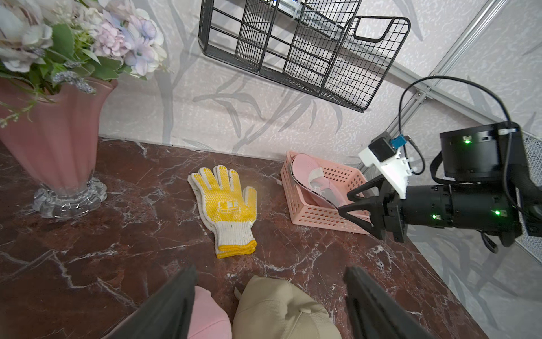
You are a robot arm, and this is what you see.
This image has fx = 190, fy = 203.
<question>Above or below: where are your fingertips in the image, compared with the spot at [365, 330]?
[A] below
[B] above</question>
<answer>[B]</answer>
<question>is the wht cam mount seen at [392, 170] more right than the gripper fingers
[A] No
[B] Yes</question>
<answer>[B]</answer>
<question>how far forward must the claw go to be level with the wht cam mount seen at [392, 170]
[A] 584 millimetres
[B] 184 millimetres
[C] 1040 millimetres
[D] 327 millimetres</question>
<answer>[B]</answer>
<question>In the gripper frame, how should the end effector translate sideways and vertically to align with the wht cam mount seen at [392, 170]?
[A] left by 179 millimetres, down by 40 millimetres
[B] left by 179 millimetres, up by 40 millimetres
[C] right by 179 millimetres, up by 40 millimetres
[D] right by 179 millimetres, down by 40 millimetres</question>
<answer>[D]</answer>
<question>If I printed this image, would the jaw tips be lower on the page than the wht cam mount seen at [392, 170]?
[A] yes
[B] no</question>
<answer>[A]</answer>
